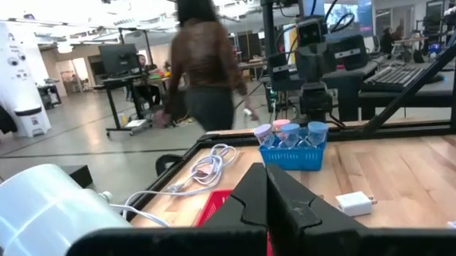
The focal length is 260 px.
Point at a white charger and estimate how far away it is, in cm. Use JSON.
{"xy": [355, 202], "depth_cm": 41.7}
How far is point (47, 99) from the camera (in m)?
5.118
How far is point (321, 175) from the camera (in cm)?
56.4
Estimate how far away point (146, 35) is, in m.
5.142
